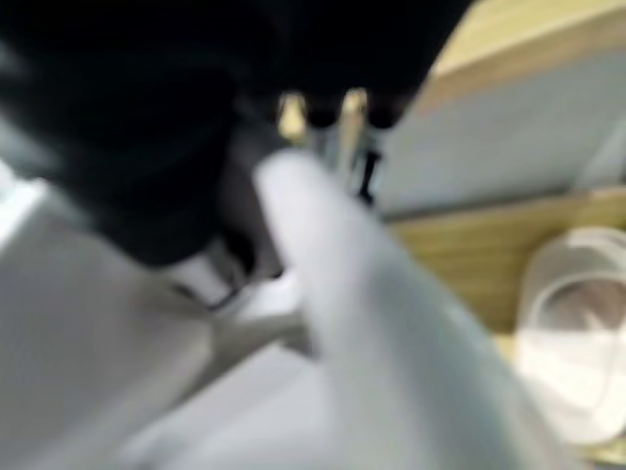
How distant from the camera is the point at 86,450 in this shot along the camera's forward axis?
0.11 meters

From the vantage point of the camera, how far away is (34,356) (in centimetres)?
10.1

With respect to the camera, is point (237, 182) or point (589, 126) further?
point (589, 126)

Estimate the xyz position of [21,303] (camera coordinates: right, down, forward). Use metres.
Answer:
(-0.089, 0.017, 0.099)

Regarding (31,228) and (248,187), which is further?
(31,228)

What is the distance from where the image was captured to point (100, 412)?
0.367 feet

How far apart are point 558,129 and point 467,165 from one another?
0.09 m

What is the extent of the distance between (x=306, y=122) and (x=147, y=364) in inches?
4.36

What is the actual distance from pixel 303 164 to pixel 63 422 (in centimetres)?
11.7

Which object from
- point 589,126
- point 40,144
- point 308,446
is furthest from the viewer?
point 589,126

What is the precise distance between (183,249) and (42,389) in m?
0.07

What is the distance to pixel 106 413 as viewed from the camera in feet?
0.37

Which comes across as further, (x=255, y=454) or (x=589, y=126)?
(x=589, y=126)

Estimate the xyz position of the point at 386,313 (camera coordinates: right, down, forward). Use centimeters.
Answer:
(1.5, 1.1, 5.2)

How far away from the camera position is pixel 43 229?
0.342 feet

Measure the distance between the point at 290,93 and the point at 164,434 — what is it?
121 millimetres

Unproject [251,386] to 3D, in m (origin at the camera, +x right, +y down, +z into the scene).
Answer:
(-0.017, 0.050, 0.113)

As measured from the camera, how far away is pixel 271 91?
0.07 metres

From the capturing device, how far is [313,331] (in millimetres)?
66

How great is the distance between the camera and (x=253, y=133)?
0.07 metres

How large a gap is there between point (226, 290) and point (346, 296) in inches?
2.47

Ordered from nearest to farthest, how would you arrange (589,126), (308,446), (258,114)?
(258,114), (308,446), (589,126)

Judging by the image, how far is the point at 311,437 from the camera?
9.8 centimetres
